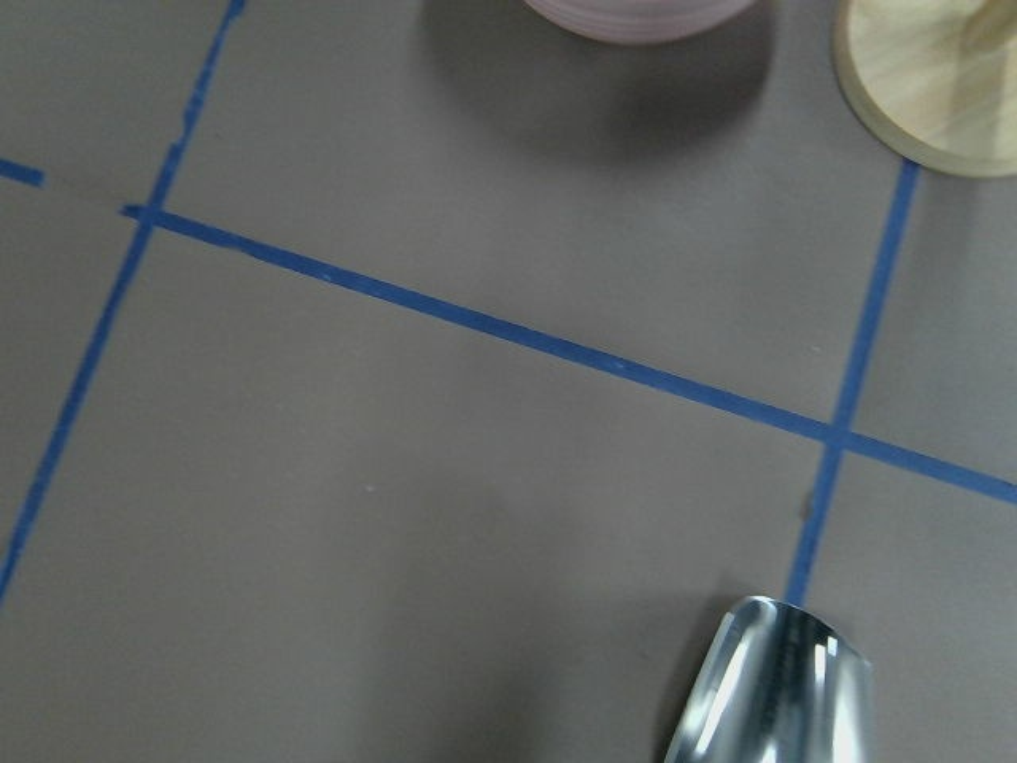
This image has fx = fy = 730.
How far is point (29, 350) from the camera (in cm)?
41.9
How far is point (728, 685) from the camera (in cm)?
35.0
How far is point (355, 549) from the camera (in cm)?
39.1
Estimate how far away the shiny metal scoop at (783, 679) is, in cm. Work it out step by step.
Physical size ≈ 8.7 cm
Edge pixels: (698, 679), (870, 679)
Size in the image = 870 - 698 = 172 px
Depth = focal length × physical size / size in the image = 730 × 8.7 / 172 = 36.9 cm
